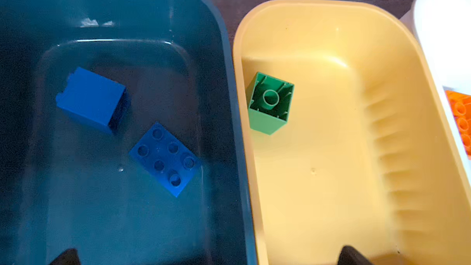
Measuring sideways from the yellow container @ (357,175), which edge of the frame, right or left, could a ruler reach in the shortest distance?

Right.

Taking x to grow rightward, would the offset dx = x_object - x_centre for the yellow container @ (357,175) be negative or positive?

Positive.

